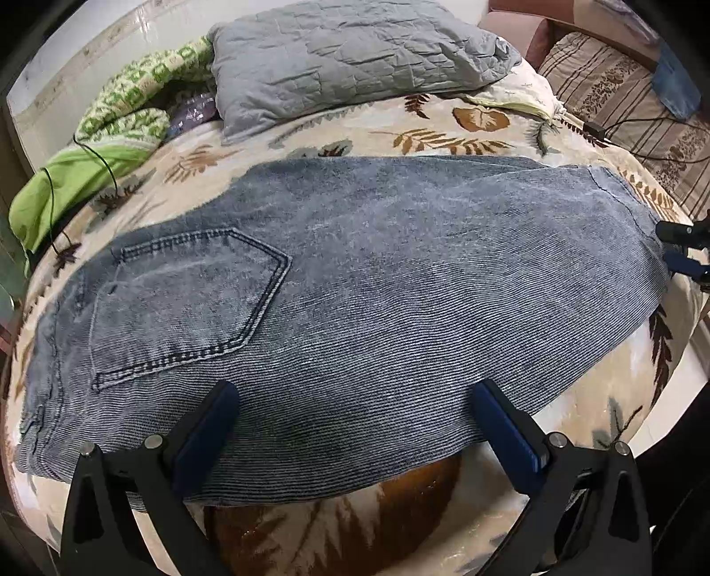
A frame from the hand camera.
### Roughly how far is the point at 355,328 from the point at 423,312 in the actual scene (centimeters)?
3.2 cm

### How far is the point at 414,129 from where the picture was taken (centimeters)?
31.3 cm

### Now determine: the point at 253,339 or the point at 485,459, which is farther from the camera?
the point at 253,339

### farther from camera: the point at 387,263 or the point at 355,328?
the point at 387,263

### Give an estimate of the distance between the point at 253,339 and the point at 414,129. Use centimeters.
34.8 cm

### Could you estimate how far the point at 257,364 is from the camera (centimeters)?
11.4 cm

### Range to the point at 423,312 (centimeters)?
12.4 cm

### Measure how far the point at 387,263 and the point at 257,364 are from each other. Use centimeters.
8.4 cm

